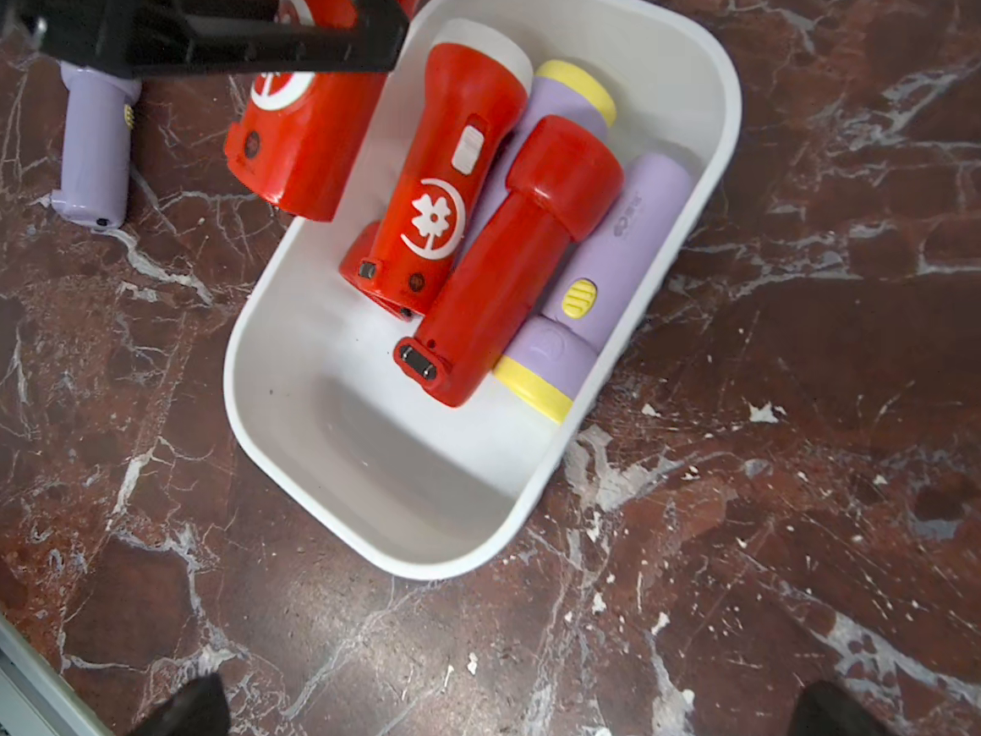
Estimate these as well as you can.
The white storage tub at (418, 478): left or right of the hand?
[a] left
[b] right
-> a
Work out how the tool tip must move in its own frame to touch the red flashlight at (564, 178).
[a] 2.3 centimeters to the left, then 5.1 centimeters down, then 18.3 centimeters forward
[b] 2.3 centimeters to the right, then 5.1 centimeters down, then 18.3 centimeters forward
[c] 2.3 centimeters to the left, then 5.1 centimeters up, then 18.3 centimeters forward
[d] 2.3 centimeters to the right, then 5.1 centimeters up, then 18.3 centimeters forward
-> d
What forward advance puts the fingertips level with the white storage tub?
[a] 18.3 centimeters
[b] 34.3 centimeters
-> a
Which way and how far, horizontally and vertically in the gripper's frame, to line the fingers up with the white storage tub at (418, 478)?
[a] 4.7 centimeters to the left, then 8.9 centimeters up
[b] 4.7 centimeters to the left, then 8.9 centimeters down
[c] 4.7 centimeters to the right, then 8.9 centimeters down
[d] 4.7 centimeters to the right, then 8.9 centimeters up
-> b
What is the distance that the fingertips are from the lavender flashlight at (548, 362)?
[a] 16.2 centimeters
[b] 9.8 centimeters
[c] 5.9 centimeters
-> a
